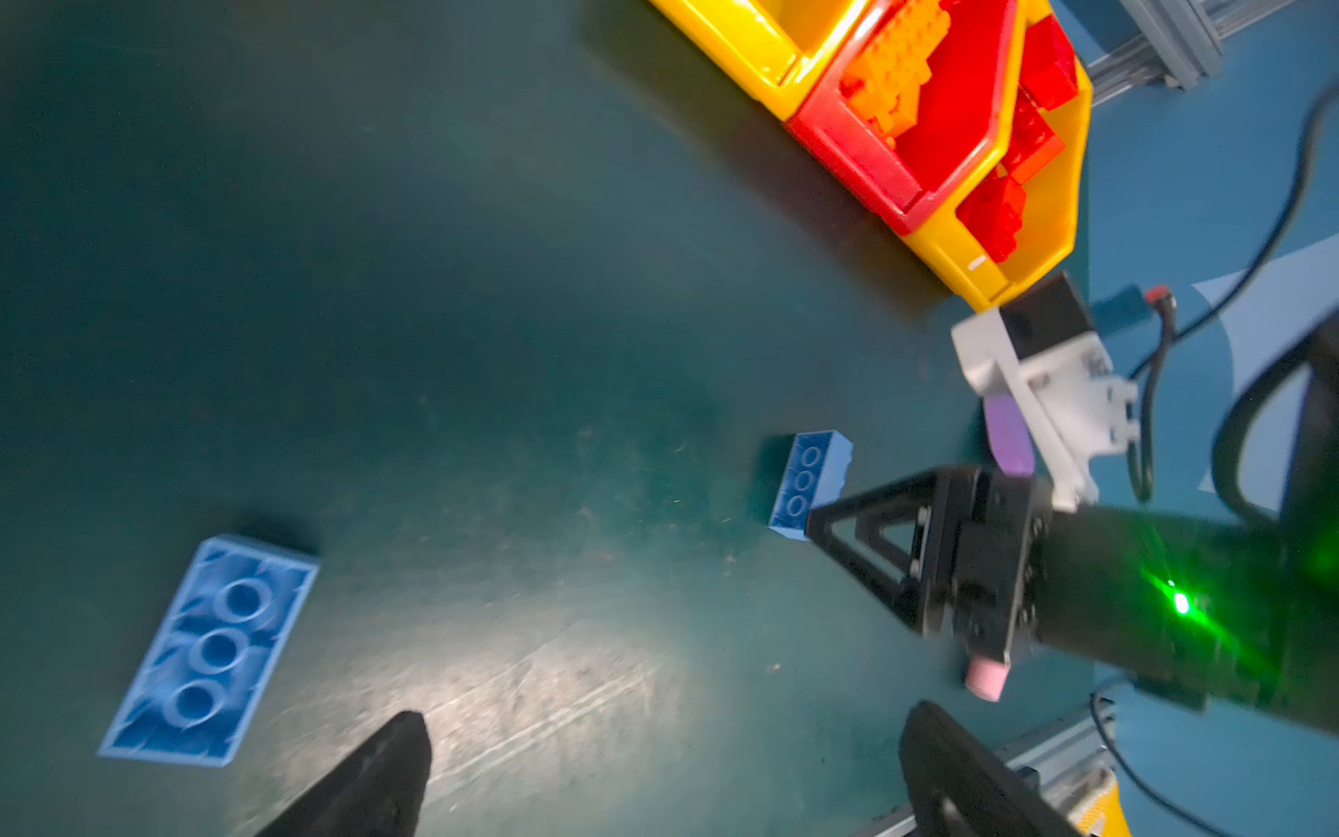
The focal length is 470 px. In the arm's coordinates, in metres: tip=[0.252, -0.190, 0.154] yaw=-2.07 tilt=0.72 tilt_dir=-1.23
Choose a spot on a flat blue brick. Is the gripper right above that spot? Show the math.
Flat blue brick: at (210, 653)
Where the gripper would land: (496, 592)
Gap right in the image ≈ -0.096 m
Gap up in the image ≈ -0.005 m
Image right, in the arm's axes = (cos(yaw), sin(yaw)) = (cos(-2.07), sin(-2.07)) = (-0.479, -0.878)
Image up, in the arm's axes = (-sin(yaw), cos(yaw)) = (0.878, -0.479)
Move = gap right × image right + gap up × image up = -0.096 × (-0.479, -0.878) + (-0.005) × (0.878, -0.479) = (0.042, 0.087) m
New position = tip + move = (0.252, -0.190) + (0.042, 0.087) = (0.294, -0.103) m
Length of the move = √(0.042² + 0.087²) = 0.097 m
Lined up (within 0.02 m)? 0.097 ≥ 0.02, so no
